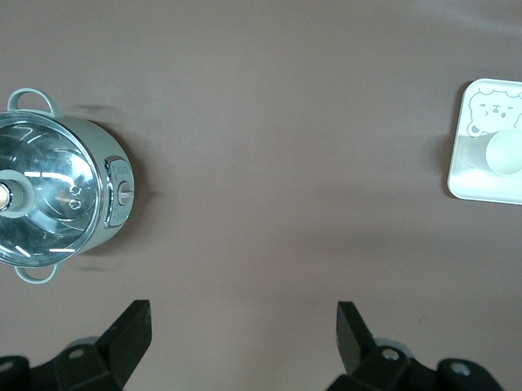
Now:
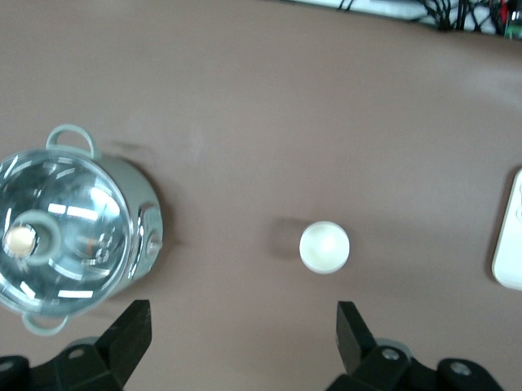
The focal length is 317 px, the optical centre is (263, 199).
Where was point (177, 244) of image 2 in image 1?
[152, 195]
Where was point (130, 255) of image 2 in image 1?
[101, 206]
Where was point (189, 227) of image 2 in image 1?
[161, 178]
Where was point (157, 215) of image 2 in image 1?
[124, 166]
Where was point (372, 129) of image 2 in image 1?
[322, 63]
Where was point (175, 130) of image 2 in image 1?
[134, 87]
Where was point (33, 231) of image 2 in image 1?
[6, 189]
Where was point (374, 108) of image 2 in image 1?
[322, 42]
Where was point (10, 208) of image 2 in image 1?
out of view
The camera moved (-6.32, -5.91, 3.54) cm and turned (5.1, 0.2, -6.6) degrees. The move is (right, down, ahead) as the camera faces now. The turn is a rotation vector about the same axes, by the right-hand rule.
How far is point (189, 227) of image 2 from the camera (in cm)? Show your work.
Match in image 1: (161, 178)
Lens distortion: small
Corrected for the turn = (161, 178) rotated by (-5.1, -0.2, 6.6) degrees = (162, 195)
Disparity in y = 195 − 227 = -32 px
Pixels from centre = 195 − 199 = -4 px
Depth = (focal length × move down − pixels from centre × move ahead) / disparity = (317 × (-5.91) − (-4) × 3.54) / (-32) = (-1873.47 − (-14.16)) / (-32) = -1859.31 / (-32) = 58.1 cm
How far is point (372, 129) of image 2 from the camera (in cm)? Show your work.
Match in image 1: (322, 63)
Lens distortion: small
Corrected for the turn = (322, 63) rotated by (-5.1, -0.2, 6.6) degrees = (332, 103)
Disparity in x = 332 − 372 = -40 px
Pixels from centre = 332 − 263 = 69 px
Depth = (focal length × move right − pixels from centre × move ahead) / disparity = (317 × (-6.32) − 69 × 3.54) / (-40) = (-2003.44 − 244.26) / (-40) = -2247.7 / (-40) = 56.2 cm
